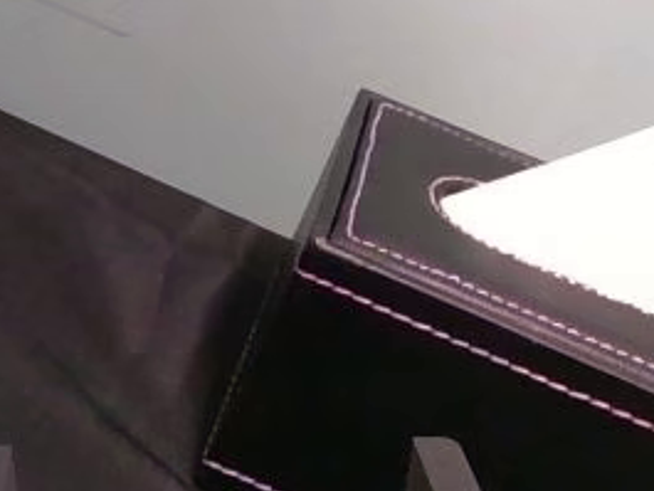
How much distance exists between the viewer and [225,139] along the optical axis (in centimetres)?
71.7

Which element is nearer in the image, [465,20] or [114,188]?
[114,188]

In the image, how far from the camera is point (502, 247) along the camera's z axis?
290mm

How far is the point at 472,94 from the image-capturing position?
670 millimetres

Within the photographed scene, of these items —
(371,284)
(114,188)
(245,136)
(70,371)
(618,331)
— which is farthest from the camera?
(245,136)

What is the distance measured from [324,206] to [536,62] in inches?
16.42

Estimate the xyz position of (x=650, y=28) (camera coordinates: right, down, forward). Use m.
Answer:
(0.195, -0.135, 0.632)

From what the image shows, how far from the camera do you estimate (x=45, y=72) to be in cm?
71.8

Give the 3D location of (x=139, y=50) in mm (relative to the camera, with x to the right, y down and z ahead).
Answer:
(-137, -143, 696)

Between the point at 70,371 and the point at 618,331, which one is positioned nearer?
the point at 618,331

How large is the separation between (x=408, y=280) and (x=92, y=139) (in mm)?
537

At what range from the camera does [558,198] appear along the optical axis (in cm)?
29.4

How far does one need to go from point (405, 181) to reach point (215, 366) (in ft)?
0.316

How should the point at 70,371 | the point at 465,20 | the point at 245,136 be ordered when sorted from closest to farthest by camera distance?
the point at 70,371, the point at 465,20, the point at 245,136

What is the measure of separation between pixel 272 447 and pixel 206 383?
58 millimetres

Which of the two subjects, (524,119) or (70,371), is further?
(524,119)

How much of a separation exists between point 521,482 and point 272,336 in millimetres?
74

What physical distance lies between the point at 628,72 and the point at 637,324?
0.403 meters

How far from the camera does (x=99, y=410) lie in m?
0.302

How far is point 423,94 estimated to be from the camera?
2.213ft

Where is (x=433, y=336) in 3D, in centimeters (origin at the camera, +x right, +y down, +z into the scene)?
(2.5, 2.2, 25.4)

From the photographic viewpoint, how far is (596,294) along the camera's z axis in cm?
28.9

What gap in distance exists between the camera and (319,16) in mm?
661
